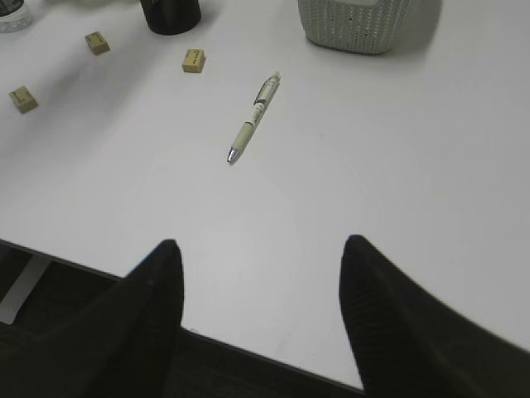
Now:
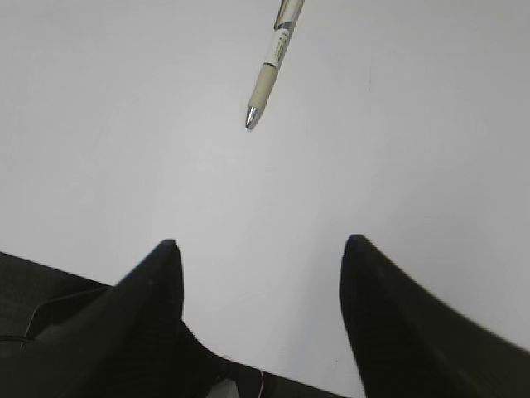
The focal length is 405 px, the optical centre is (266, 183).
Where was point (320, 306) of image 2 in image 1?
[279, 287]
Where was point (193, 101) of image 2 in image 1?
[191, 147]
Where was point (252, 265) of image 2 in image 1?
[224, 256]
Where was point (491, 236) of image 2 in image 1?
[420, 234]
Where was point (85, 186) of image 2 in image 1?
[100, 201]
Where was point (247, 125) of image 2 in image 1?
[228, 160]
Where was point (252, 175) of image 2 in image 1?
[230, 192]
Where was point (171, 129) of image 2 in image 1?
[172, 164]
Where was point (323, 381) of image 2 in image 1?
[278, 350]
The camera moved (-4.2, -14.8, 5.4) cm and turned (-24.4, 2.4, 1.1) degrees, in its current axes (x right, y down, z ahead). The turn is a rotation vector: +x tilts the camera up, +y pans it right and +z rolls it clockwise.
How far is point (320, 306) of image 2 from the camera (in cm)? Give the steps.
In image 1: (279, 287)
Lens distortion: small
Corrected for the turn = (279, 287) rotated by (24.4, -2.4, -1.1) degrees = (262, 111)
Parallax in y = 111 - 306 = -195 px
Pixels from centre = 111 - 183 = -72 px
Depth = (focal length * move down - pixels from centre * move ahead) / parallax = (405 * (-14.8) - (-72) * 5.4) / (-195) = (-5994 - (-388.8)) / (-195) = -5605.2 / (-195) = 28.7 cm
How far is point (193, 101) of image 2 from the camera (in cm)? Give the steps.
In image 1: (191, 147)
Lens distortion: small
Corrected for the turn = (191, 147) rotated by (24.4, -2.4, -1.1) degrees = (158, -45)
Parallax in y = -45 - 101 = -146 px
Pixels from centre = -45 - 183 = -228 px
Depth = (focal length * move down - pixels from centre * move ahead) / parallax = (405 * (-14.8) - (-228) * 5.4) / (-146) = (-5994 - (-1231.2)) / (-146) = -4762.8 / (-146) = 32.6 cm
